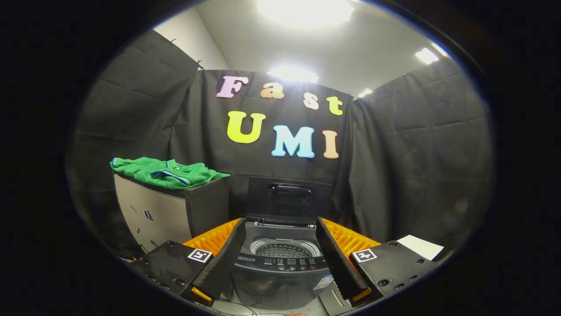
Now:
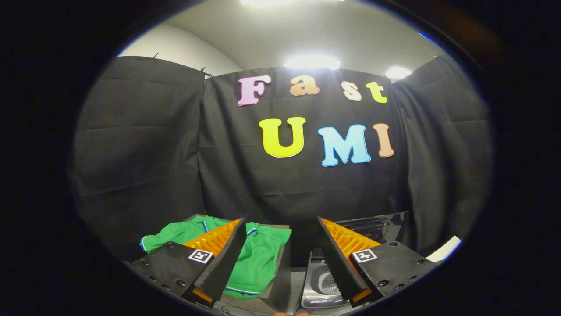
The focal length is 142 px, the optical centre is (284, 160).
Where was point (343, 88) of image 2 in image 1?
[304, 97]
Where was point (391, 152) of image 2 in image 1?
[335, 155]
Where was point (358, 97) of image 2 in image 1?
[316, 107]
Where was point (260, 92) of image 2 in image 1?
[236, 89]
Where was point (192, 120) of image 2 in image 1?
[178, 100]
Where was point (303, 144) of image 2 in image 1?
[259, 135]
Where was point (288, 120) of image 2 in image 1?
[252, 114]
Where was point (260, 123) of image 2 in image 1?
[229, 113]
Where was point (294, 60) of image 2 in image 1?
[278, 69]
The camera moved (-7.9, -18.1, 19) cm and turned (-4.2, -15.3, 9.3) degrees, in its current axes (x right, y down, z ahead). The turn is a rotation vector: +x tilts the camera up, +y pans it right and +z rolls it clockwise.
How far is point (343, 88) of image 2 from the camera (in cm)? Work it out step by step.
In image 1: (304, 97)
Lens distortion: too large to triangulate
Depth by eye ≈ 92.5 cm
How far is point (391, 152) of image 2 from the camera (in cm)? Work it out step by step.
In image 1: (335, 155)
Lens distortion: too large to triangulate
Depth by eye ≈ 86.9 cm
